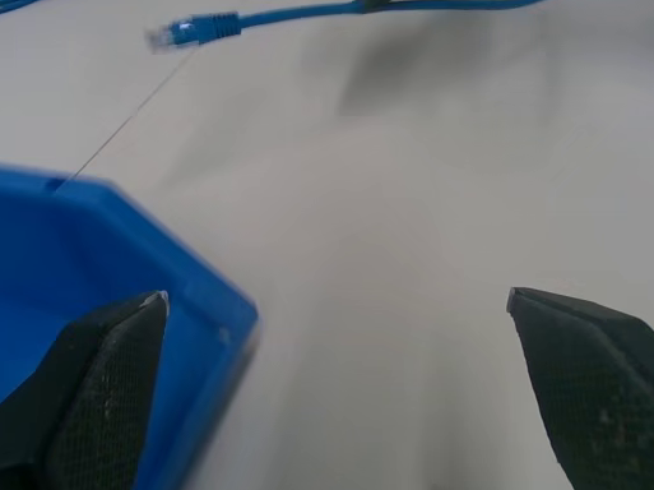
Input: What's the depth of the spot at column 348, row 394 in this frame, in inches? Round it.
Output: 6 in
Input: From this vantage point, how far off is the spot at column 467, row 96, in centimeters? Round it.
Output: 28 cm
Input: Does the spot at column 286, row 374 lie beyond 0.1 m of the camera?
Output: yes
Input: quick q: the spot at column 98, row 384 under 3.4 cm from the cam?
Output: no
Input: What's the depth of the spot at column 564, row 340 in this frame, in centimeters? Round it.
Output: 8 cm
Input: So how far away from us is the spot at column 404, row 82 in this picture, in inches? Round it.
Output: 12 in
